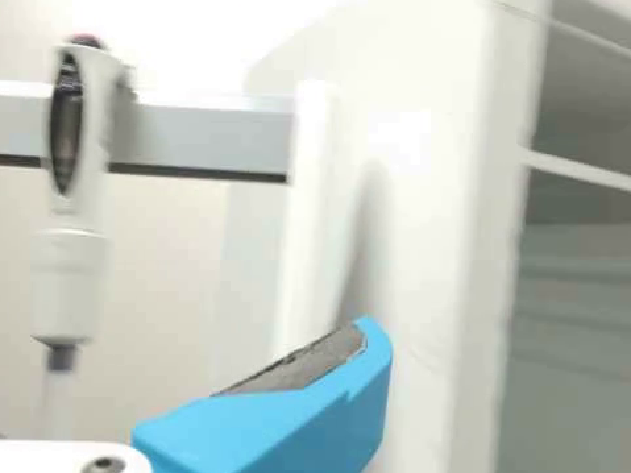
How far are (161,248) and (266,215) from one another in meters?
0.675

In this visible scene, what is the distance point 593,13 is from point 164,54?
0.898 metres

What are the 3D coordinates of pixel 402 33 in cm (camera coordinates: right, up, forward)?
(5.2, 12.1, 35.3)

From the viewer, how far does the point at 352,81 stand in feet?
1.321

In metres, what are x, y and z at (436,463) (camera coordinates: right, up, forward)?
(0.061, -0.114, 0.288)

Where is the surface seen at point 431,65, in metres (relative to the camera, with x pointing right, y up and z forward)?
(0.064, 0.095, 0.326)

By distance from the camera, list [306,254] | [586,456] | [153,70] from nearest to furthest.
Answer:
[306,254] → [586,456] → [153,70]

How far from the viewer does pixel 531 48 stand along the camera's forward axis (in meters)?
0.301

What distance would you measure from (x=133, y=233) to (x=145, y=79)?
0.972 feet

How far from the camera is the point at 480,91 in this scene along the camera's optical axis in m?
0.291

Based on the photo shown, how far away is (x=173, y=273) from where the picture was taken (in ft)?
3.657

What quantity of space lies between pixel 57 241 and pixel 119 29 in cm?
92.9

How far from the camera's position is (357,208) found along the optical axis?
14.87 inches

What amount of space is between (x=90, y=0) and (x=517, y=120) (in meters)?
1.034

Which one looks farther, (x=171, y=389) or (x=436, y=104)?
(x=171, y=389)

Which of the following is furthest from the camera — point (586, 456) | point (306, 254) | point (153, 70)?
point (153, 70)

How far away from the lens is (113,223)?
112.9 cm

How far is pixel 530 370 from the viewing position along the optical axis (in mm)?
602

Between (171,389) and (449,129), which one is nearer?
(449,129)

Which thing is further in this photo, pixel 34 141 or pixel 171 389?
pixel 171 389

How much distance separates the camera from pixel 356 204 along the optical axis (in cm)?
38.0

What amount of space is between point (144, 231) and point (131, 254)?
0.177ft

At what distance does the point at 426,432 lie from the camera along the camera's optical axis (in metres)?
0.296
